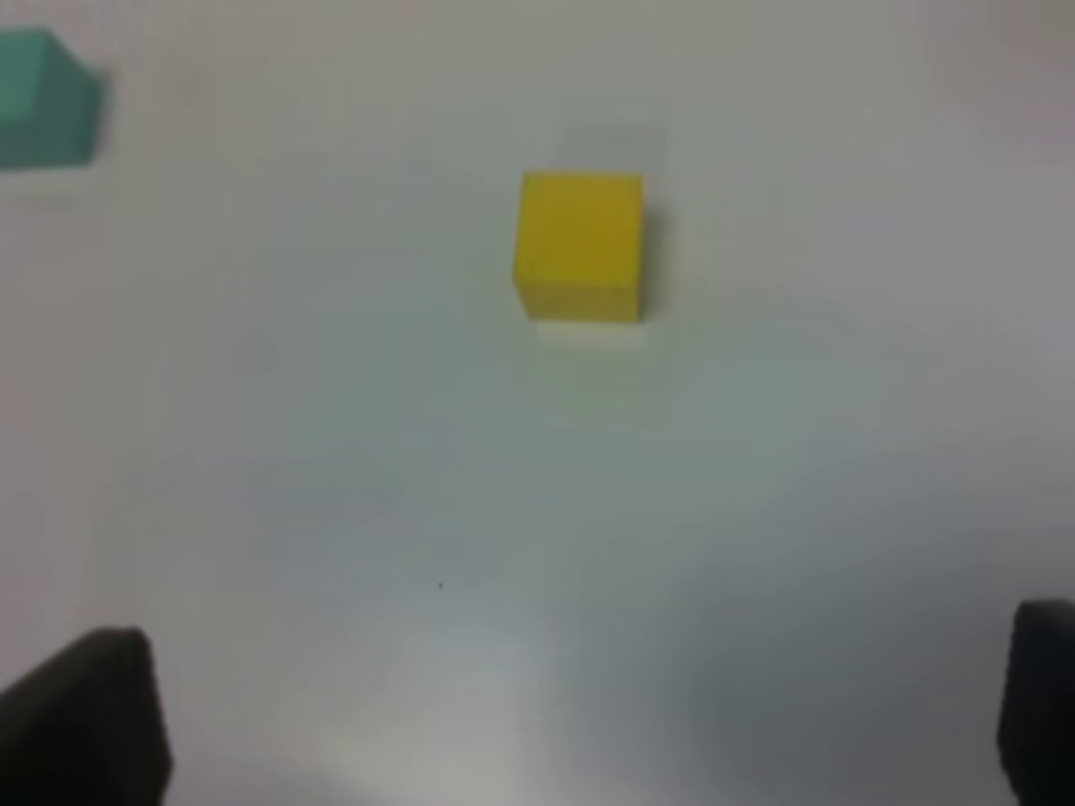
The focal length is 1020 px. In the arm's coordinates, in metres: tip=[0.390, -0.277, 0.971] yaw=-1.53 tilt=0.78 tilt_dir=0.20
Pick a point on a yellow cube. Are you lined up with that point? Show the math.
Yellow cube: at (580, 244)
Going straight down, the gripper lands at: (633, 746)
Gap right in the picture ≈ -0.010 m
Gap up in the picture ≈ 0.152 m
Picture right, in the arm's axes = (cos(yaw), sin(yaw)) = (cos(-1.53), sin(-1.53)) = (0.041, -0.999)
Picture up, in the arm's axes = (-sin(yaw), cos(yaw)) = (0.999, 0.041)
Move = gap right × picture right + gap up × picture up = -0.010 × (0.041, -0.999) + 0.152 × (0.999, 0.041) = (0.151, 0.016) m
Goal = tip + move = (0.390, -0.277) + (0.151, 0.016) = (0.541, -0.261) m
Distance to move = √(0.151² + 0.016²) = 0.152 m
Lined up (within 0.02 m)? 0.152 ≥ 0.02, so no
